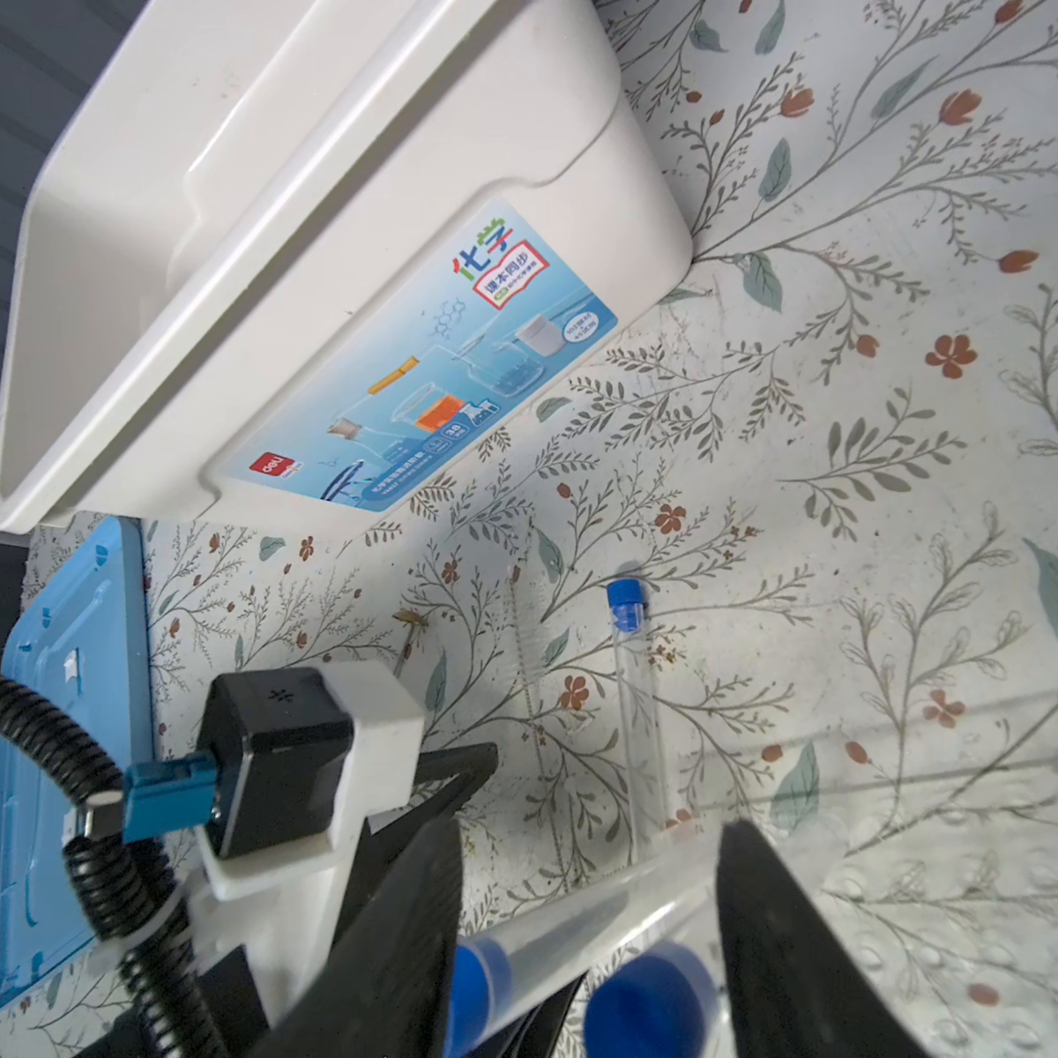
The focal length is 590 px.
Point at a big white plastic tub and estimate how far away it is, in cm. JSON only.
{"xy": [353, 207], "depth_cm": 19.4}
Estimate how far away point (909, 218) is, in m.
0.250
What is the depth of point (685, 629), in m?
0.262
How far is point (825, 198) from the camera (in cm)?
27.2
